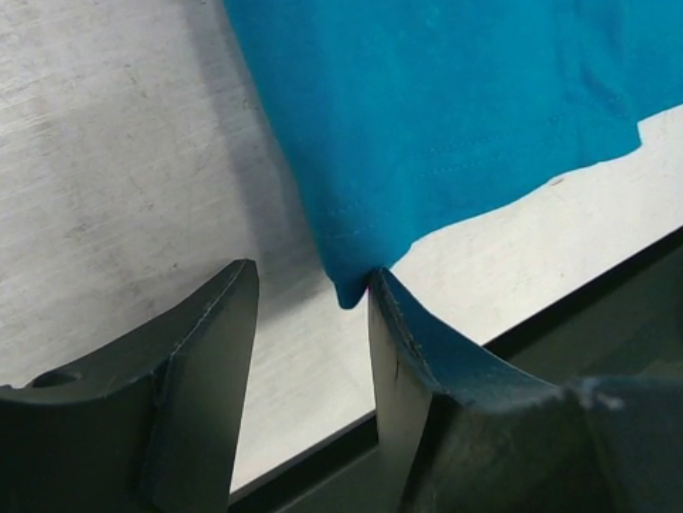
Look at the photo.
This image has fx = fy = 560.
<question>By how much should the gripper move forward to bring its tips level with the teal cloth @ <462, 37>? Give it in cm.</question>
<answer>5.1 centimetres</answer>
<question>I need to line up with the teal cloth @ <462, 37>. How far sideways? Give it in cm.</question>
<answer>right: 4.0 centimetres</answer>
